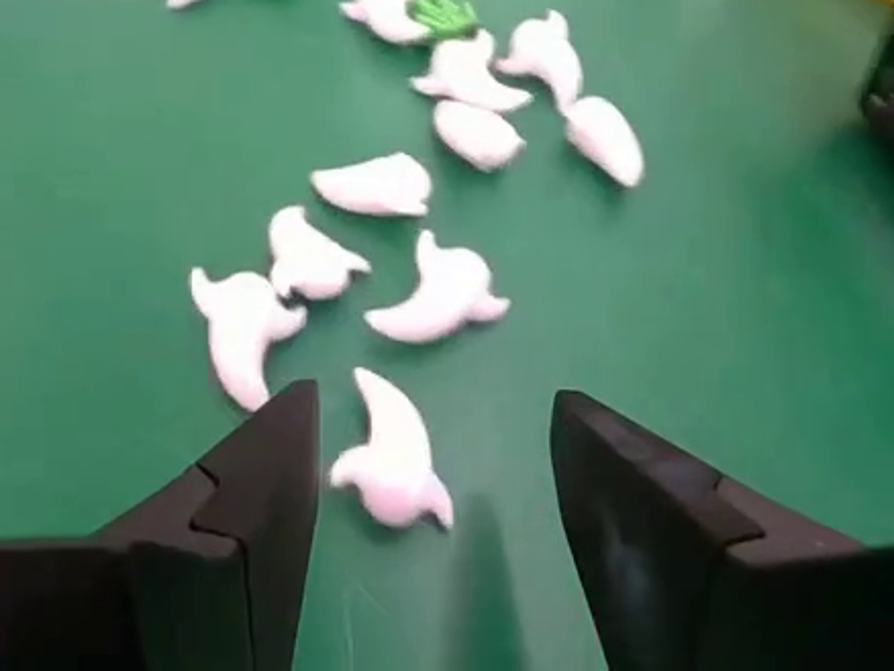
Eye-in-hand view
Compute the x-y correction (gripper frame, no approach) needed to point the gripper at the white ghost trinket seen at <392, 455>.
left: 0.3 in, down: 0.8 in

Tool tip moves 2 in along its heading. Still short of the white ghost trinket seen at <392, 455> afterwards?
no

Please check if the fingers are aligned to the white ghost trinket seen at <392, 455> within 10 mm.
no

